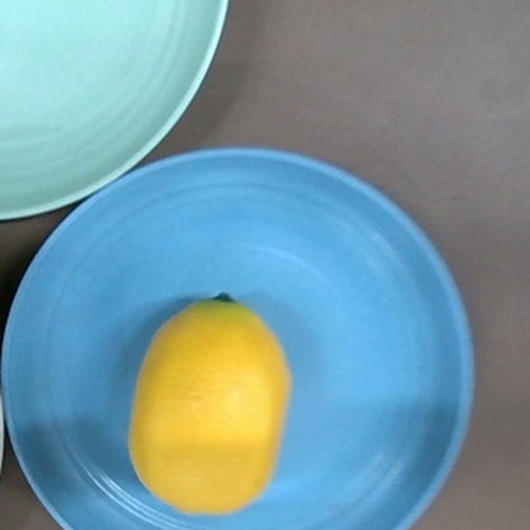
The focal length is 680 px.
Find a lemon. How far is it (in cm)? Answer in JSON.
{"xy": [214, 378], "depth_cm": 25.0}
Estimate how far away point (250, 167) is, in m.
0.273
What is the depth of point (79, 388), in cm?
30.1
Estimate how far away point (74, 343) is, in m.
0.296
